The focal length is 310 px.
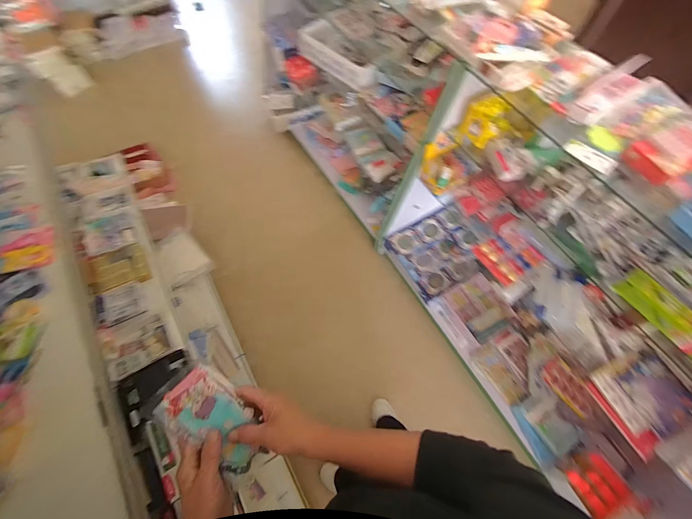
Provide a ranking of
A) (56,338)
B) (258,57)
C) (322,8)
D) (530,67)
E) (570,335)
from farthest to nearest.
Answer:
(258,57) → (322,8) → (570,335) → (530,67) → (56,338)

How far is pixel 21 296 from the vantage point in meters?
0.553

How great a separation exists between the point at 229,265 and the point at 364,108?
0.999 m

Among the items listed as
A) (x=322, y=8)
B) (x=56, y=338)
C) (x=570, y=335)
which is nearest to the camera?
(x=56, y=338)

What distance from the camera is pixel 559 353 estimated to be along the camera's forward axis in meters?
1.205

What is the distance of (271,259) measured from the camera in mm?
1706

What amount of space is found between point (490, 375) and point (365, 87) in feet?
4.215

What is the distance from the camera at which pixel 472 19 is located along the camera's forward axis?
31.31 inches

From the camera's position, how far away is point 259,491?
1.000m

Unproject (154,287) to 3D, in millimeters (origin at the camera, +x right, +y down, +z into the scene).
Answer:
(-621, 92, 1006)

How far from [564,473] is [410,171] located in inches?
44.20

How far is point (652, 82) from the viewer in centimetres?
69.0

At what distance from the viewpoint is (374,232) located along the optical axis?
1500 mm

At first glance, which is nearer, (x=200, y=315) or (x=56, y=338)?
(x=56, y=338)

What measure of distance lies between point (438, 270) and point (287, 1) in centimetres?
149.2

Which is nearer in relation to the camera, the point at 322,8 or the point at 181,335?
the point at 181,335

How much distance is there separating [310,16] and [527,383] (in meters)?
1.914

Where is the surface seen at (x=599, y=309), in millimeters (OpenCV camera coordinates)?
(711, 140, 869)

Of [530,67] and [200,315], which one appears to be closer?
[530,67]

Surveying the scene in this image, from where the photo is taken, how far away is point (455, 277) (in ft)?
4.376

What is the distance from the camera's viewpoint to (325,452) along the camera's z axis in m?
0.349

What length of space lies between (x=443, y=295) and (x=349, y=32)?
115.8 cm

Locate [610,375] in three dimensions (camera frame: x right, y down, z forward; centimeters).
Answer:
(69.1, 30.3, 80.9)
